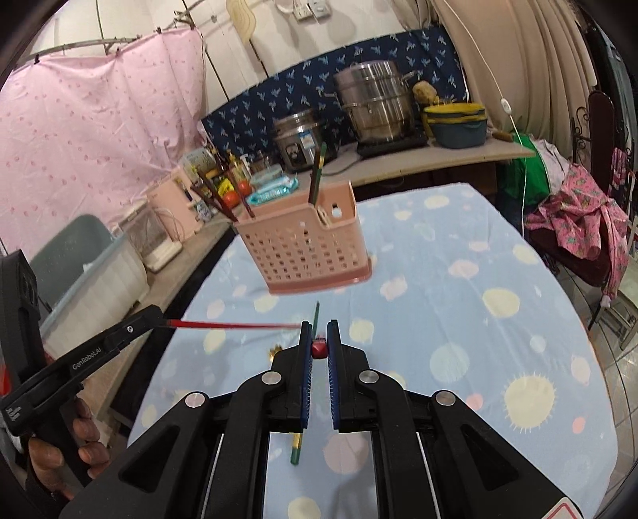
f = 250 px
Of the point at column 523, row 195 and the point at column 483, row 220, nearest the camera position is the point at column 483, row 220.
The point at column 171, row 244 lies at roughly 75.5 cm from the camera.
The point at column 480, row 393 has a depth from the camera of 18.8 cm.
